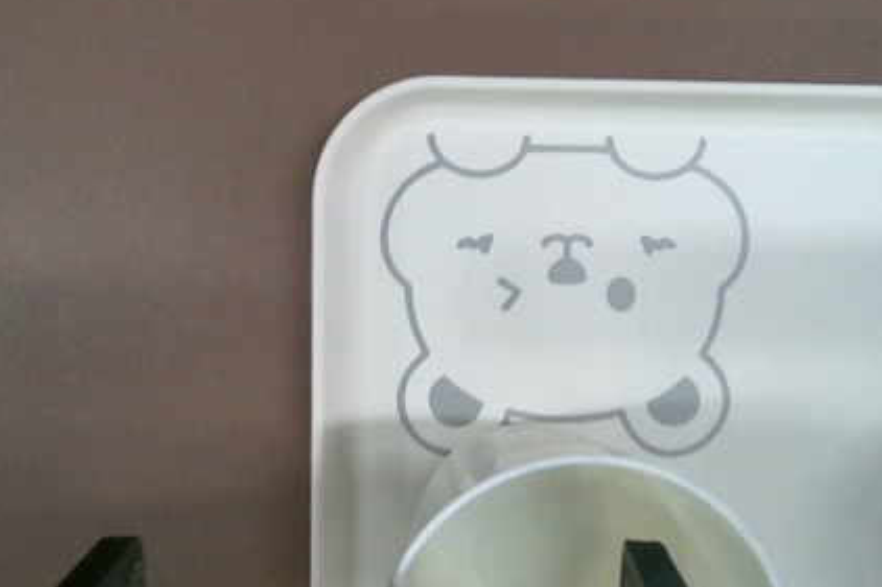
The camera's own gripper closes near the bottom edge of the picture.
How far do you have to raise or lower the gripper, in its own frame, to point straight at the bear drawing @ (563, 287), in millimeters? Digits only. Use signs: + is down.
-54

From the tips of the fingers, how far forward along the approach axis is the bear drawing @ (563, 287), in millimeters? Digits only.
68

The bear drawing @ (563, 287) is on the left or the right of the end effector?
right

